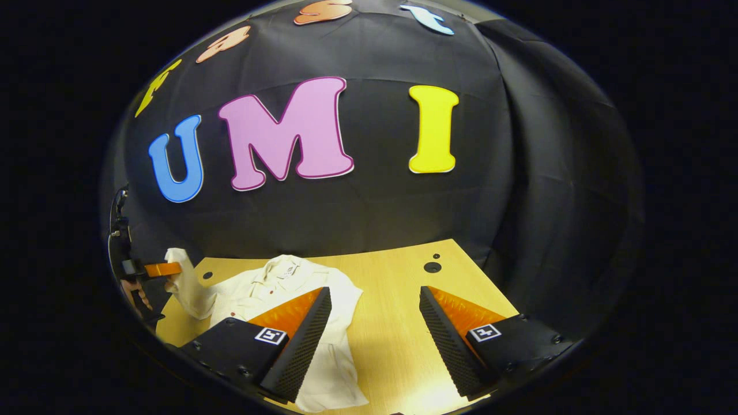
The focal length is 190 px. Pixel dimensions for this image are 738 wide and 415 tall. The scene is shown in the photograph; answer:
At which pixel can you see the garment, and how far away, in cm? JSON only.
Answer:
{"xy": [271, 288], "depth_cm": 45.8}

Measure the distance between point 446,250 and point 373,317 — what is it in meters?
0.387

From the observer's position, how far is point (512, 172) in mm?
558

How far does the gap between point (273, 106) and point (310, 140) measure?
6.01 inches

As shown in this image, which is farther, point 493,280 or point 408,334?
point 493,280

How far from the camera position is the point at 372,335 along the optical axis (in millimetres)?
315

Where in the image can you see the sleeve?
[187, 285]

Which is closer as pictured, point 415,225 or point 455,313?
point 455,313

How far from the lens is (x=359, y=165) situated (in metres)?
0.472

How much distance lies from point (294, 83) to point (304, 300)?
0.507m

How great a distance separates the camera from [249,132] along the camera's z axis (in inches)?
14.33

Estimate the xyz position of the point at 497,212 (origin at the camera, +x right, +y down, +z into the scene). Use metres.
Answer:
(0.527, 0.001, 0.638)

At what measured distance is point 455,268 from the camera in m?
0.516

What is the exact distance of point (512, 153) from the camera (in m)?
0.521

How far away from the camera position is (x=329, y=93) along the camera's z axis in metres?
0.357

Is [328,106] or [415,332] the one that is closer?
[415,332]

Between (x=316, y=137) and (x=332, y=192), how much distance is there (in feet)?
0.583

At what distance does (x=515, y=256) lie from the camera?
0.574 metres

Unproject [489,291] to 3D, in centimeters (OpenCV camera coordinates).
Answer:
(33.0, 25.0, 38.7)
